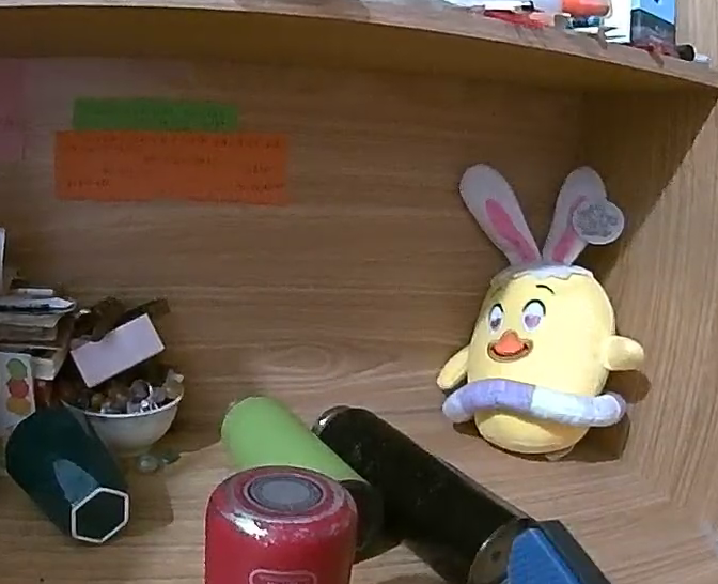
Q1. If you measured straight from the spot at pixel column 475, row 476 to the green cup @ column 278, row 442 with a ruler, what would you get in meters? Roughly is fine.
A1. 0.20 m

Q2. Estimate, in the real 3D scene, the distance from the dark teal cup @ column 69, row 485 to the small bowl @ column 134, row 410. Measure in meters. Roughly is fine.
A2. 0.12 m

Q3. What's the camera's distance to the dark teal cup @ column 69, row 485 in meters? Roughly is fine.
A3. 0.38 m

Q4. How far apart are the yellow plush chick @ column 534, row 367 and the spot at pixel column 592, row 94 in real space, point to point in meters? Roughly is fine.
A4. 0.30 m

